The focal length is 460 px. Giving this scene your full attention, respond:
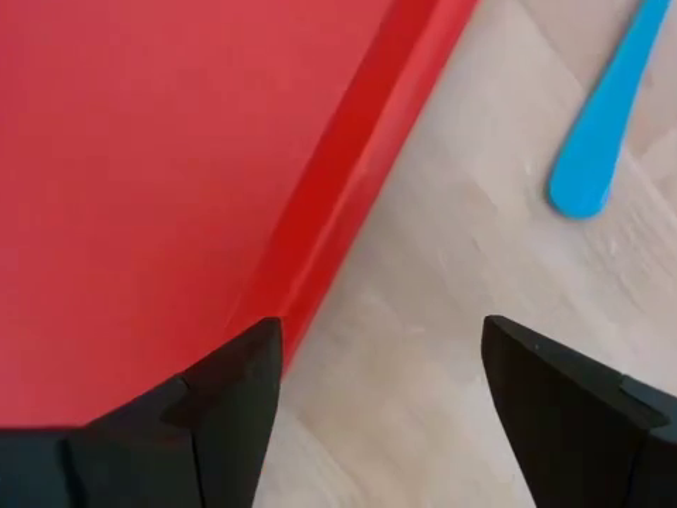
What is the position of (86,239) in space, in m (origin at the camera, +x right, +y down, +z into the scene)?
(-0.079, -0.005, 0.142)

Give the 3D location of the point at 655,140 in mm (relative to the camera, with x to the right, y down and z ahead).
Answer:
(103, -37, 148)

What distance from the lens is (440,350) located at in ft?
0.495

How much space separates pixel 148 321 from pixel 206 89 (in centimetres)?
7.5

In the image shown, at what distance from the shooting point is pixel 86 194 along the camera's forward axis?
14.1 cm

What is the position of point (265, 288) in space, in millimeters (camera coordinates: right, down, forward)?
(-22, 11, 140)

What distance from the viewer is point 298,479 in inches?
5.98

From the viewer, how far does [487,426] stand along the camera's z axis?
152mm

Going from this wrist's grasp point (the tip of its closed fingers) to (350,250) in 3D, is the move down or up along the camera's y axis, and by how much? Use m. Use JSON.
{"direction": "up", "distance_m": 0.020}

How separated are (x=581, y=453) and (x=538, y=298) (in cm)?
8.8

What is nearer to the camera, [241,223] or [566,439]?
[566,439]

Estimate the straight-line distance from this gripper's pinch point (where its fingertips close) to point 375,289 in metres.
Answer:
0.041

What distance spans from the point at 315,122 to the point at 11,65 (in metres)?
0.094

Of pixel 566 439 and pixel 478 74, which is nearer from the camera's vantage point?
pixel 566 439

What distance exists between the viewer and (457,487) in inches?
6.03

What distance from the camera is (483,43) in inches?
5.73

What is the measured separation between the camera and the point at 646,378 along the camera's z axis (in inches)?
6.01

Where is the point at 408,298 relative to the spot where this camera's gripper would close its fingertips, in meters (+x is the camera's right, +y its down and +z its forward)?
(0.013, -0.005, 0.041)

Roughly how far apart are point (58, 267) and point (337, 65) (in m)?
0.108

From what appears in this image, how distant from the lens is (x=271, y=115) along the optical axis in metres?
0.142

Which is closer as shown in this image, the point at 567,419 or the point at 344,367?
the point at 567,419

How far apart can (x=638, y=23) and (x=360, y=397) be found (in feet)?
0.491

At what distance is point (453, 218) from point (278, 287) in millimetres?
60

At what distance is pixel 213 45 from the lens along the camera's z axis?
0.460 feet

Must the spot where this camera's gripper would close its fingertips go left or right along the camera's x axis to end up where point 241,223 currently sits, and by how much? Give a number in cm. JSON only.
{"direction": "left", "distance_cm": 4.0}
